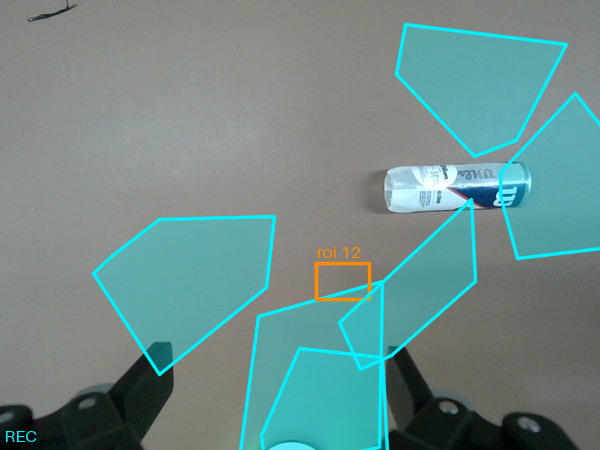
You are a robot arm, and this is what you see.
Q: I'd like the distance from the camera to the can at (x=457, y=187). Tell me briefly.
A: The estimated depth of the can at (x=457, y=187) from the camera is 0.560 m.
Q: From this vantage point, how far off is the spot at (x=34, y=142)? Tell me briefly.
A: From the lens, the spot at (x=34, y=142) is about 0.639 m away.
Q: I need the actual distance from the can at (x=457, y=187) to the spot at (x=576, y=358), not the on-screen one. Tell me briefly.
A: From the can at (x=457, y=187) to the spot at (x=576, y=358) it is 0.420 m.
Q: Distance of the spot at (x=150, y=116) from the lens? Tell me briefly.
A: The spot at (x=150, y=116) has a depth from the camera of 0.628 m.
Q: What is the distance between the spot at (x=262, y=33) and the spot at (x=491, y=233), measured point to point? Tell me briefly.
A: Going straight from the spot at (x=262, y=33) to the spot at (x=491, y=233) covers 0.525 m.
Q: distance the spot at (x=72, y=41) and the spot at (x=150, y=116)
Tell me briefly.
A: The estimated distance from the spot at (x=150, y=116) to the spot at (x=72, y=41) is 0.178 m.
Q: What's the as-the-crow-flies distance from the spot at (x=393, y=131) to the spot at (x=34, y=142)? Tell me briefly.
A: The Euclidean distance from the spot at (x=393, y=131) to the spot at (x=34, y=142) measures 0.632 m.
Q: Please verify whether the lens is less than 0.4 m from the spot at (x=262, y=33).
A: no
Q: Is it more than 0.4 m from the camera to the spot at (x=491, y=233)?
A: yes
